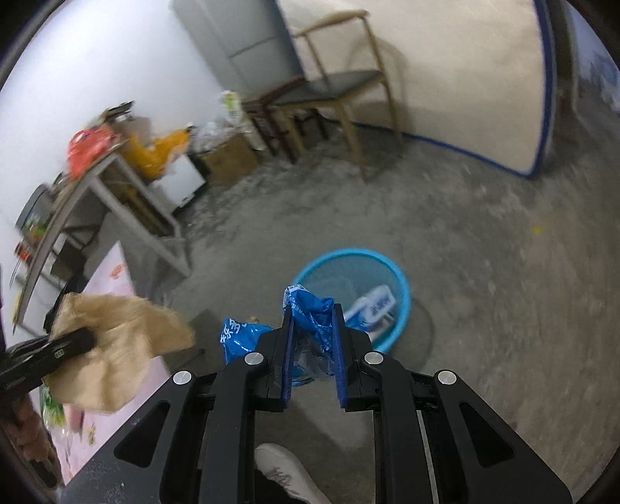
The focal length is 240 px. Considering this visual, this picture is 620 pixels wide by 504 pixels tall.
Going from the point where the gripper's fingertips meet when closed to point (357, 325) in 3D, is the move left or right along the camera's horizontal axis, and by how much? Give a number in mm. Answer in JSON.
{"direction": "right", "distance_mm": 78}

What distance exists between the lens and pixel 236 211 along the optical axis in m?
1.183

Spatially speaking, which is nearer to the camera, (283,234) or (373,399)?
(373,399)

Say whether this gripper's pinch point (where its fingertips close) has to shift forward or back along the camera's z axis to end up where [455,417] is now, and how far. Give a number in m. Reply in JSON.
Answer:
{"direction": "back", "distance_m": 0.087}

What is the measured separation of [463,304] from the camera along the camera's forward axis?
0.520m

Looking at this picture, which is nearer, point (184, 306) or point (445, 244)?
point (445, 244)

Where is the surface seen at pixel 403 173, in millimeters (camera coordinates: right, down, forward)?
(357, -328, 889)

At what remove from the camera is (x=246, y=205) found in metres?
1.184

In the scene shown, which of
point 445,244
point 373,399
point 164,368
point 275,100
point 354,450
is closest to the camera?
point 373,399

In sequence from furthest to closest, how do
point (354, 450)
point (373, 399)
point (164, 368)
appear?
point (354, 450) → point (164, 368) → point (373, 399)

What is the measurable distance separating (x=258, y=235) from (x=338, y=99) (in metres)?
0.626

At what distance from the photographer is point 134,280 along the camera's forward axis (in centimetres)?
103.8

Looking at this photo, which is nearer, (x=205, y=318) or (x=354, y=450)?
(x=354, y=450)

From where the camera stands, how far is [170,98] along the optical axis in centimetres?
137.9

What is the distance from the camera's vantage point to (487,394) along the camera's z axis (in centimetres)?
36.4

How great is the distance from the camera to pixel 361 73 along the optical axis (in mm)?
733

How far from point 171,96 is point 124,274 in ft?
6.112

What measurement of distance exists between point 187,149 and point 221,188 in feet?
1.458

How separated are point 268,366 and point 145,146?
6.928 feet

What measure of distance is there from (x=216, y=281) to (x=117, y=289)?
597mm

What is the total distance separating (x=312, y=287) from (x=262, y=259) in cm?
40.8

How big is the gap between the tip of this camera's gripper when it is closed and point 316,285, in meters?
0.412

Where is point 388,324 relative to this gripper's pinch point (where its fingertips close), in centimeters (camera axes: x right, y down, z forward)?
(14.4, 10.6, 32.2)

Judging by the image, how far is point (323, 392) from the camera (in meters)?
0.518

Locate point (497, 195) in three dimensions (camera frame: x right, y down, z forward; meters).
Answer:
(0.650, -0.209, 0.655)

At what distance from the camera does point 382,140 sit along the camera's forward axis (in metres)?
1.098

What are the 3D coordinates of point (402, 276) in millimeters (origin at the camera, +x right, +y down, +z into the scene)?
(157, 41, 415)
